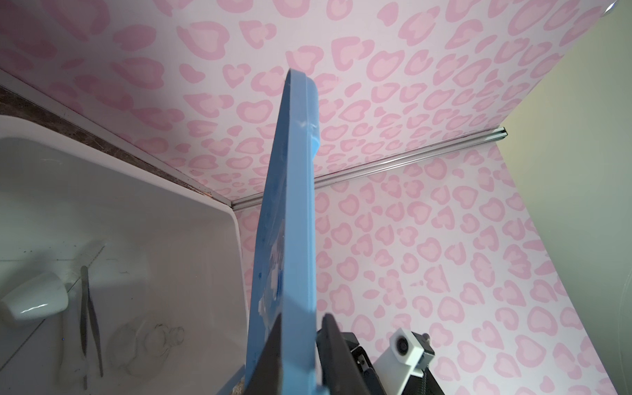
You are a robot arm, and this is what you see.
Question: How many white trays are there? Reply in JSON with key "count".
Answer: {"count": 1}

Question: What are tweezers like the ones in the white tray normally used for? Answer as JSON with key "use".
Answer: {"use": "gripping and picking up small items"}

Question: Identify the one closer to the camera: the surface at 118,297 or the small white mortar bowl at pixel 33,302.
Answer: The small white mortar bowl at pixel 33,302, I think.

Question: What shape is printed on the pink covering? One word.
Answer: Hearts

